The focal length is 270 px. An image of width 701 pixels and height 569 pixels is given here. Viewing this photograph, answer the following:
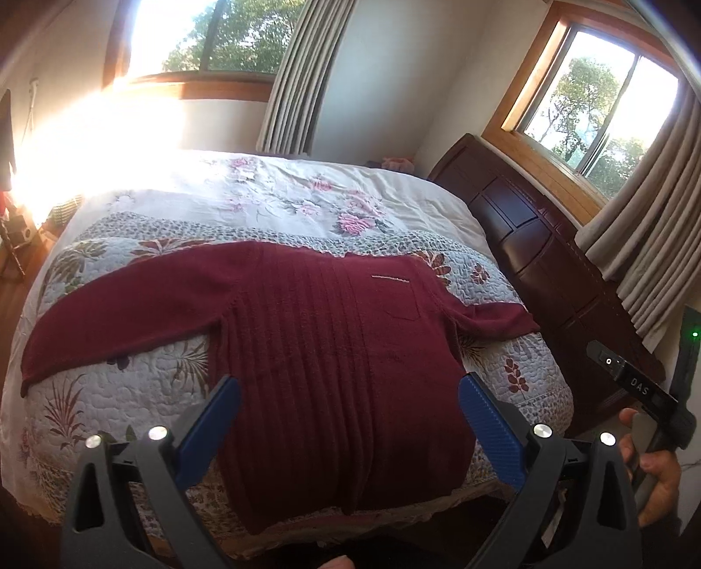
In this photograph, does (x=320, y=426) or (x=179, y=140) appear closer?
(x=320, y=426)

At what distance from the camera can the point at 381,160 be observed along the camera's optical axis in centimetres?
204.3

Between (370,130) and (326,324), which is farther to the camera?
(370,130)

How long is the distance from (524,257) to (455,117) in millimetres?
1281

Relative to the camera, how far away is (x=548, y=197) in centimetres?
101.9

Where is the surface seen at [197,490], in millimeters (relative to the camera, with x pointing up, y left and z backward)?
(-266, 211, -254)

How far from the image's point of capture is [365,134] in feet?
5.947

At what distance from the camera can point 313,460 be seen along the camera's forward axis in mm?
299

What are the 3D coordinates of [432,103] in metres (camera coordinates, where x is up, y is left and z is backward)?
(1.578, -0.663, -1.693)

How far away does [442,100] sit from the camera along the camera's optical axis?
1673 millimetres

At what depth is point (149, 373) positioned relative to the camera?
28.3cm

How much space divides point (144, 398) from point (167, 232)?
39.4 centimetres

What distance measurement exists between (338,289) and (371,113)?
184.0 centimetres

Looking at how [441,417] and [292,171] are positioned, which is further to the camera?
[292,171]

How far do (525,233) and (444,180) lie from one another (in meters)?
0.707

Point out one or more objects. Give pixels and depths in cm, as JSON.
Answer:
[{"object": "dark red knitted sweater", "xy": [333, 350], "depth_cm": 38.3}, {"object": "quilted floral bedspread", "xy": [272, 193], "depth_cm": 102.7}]

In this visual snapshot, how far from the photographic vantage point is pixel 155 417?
26.4 cm

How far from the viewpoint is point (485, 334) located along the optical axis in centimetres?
60.3
